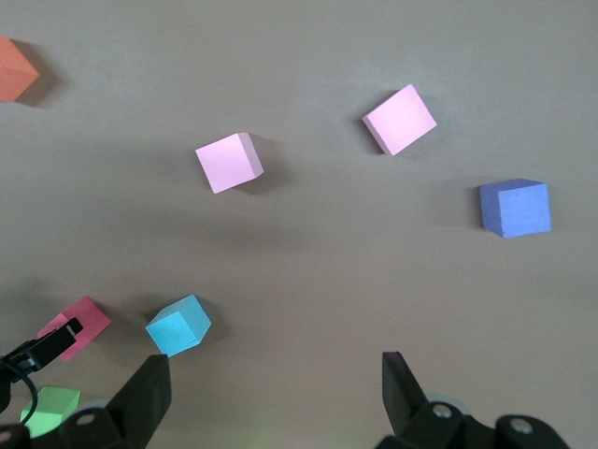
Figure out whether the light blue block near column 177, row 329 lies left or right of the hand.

left

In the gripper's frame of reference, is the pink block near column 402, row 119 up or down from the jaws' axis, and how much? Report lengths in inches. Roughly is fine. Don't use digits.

up by six inches

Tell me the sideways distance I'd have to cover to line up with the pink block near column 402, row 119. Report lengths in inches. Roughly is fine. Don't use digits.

right by five inches

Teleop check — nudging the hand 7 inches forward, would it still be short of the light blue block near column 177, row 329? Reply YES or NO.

YES

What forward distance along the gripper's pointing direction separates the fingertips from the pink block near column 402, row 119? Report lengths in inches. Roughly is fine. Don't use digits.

eleven inches

